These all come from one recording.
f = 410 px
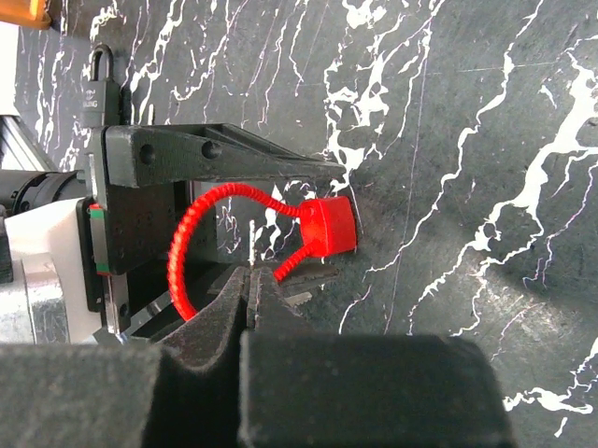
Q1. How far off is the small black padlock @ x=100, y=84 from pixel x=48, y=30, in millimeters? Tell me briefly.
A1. approx 216 mm

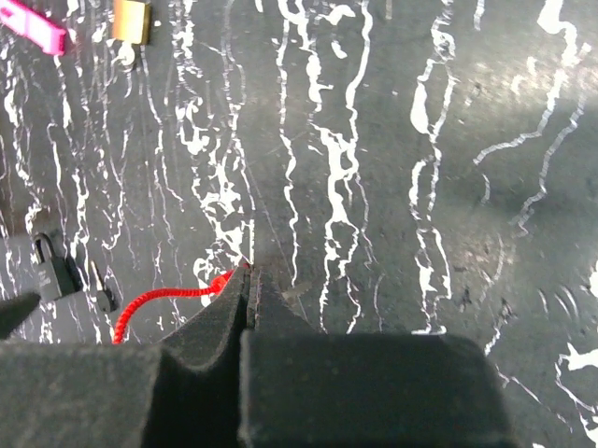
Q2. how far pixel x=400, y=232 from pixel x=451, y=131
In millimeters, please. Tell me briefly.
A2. Roughly 67 mm.

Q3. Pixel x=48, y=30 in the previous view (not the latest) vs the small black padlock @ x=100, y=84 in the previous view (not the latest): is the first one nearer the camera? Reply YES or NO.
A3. NO

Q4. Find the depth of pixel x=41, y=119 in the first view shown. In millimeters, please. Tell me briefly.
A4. The depth is 565 mm.

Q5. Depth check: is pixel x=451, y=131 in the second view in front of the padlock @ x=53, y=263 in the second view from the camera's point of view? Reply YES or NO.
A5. YES

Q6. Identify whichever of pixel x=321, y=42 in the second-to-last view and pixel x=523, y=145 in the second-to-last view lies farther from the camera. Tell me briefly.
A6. Looks like pixel x=321, y=42 in the second-to-last view.

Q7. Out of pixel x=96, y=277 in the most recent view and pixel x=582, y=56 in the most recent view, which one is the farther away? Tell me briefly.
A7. Pixel x=96, y=277 in the most recent view is deeper.

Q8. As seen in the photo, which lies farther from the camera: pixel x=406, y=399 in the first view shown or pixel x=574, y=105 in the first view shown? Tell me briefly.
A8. Pixel x=574, y=105 in the first view shown, I'd say.

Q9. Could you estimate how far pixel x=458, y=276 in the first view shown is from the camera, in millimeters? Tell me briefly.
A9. Roughly 219 mm from the viewpoint.

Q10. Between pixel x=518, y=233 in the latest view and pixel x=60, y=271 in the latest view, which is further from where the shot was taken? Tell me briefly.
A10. Pixel x=60, y=271 in the latest view is further away.

